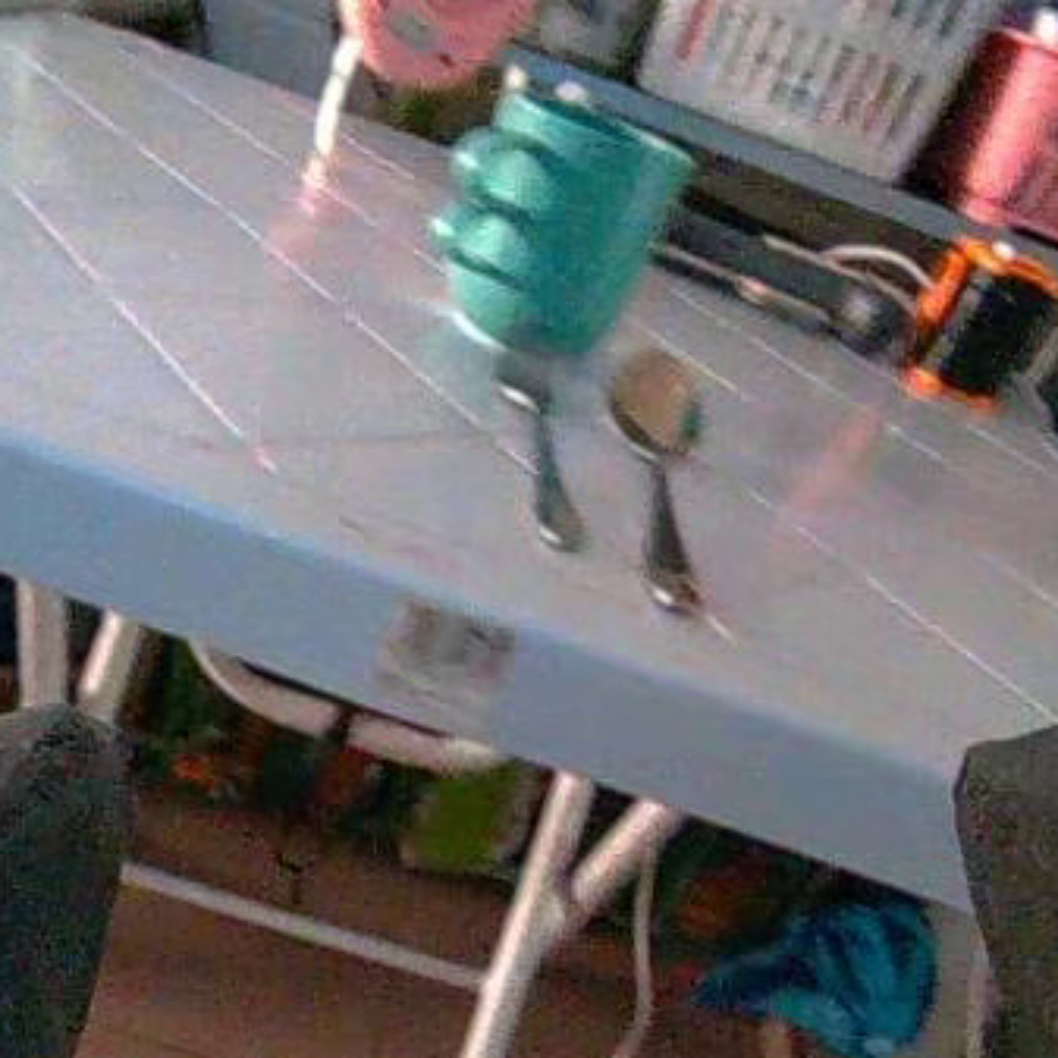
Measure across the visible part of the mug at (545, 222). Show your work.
Real size ≈ 8.3 cm
Opposite edges: (456, 178), (638, 269)
Size in pixels = √((638 - 456)² + (269 - 178)²) = 203 px
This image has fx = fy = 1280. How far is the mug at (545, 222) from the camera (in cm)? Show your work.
Depth = focal length · real size / size in pixels = 1280 · 8.3 / 203 = 52.3 cm
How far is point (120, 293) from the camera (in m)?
0.438
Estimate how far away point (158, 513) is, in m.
0.330
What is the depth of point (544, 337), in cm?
52.5
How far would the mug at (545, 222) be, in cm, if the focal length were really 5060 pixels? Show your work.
Depth = focal length · real size / size in pixels = 5060 · 8.3 / 203 = 206.9 cm
